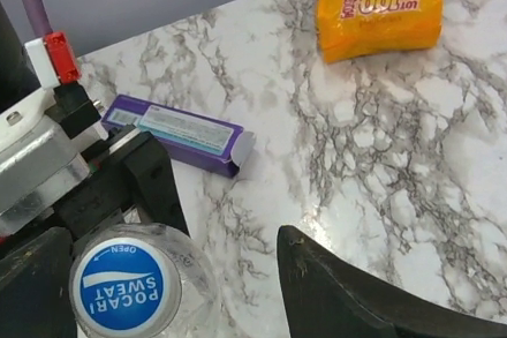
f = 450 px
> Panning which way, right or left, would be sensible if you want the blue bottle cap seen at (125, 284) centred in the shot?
Left.
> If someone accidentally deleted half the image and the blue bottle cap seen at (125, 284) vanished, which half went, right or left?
Left.
